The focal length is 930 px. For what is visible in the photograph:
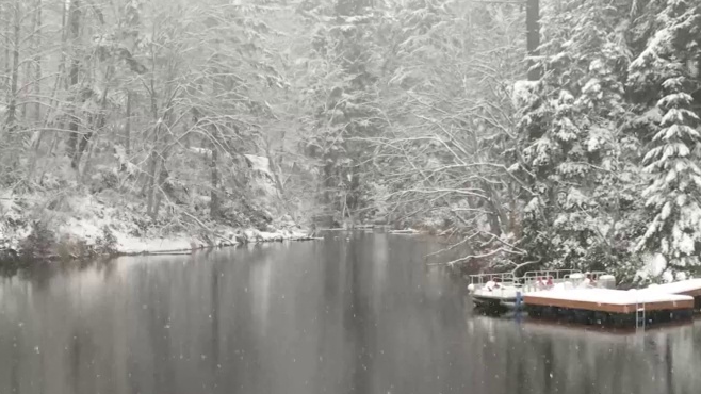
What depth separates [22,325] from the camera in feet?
78.6

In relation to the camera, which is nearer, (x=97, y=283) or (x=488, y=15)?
(x=97, y=283)

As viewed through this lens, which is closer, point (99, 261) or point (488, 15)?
point (99, 261)

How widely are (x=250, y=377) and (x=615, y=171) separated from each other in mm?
18702

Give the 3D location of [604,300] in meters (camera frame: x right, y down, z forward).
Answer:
(7.03, 2.90, 26.17)

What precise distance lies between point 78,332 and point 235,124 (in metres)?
32.4

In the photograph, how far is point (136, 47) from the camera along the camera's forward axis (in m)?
48.9

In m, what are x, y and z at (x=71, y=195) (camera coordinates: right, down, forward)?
(-14.05, -0.08, 46.03)

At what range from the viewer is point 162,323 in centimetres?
2483

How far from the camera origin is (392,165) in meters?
51.8

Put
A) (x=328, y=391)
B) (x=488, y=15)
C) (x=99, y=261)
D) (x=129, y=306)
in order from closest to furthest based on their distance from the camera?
(x=328, y=391) → (x=129, y=306) → (x=99, y=261) → (x=488, y=15)

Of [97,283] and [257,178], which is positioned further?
[257,178]

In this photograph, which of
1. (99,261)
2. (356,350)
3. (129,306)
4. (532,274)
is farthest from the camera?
(99,261)

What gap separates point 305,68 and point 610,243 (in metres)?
38.7

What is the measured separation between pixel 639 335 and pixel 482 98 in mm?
17526

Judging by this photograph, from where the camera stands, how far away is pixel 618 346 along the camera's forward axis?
2263 cm

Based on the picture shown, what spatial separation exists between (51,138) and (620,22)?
28098mm

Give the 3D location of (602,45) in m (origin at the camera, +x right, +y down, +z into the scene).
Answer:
(9.07, -5.47, 34.34)

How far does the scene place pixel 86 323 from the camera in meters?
24.5

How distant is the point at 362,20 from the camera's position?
64360 millimetres

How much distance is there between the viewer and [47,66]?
4958 cm

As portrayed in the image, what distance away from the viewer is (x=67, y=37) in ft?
157

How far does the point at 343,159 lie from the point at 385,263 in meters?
23.5
